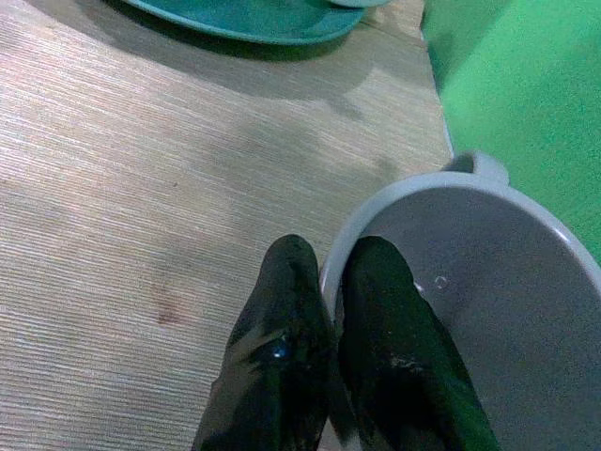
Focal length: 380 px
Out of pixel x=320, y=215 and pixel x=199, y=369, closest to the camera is pixel x=199, y=369.
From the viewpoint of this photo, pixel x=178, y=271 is fifteen centimetres away.
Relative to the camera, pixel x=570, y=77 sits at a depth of nineteen centimetres.
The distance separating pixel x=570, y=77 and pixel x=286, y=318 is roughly twenty centimetres.
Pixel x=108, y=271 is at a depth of fourteen centimetres.
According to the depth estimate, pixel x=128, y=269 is fourteen centimetres from the camera.
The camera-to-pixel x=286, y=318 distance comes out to six centimetres.
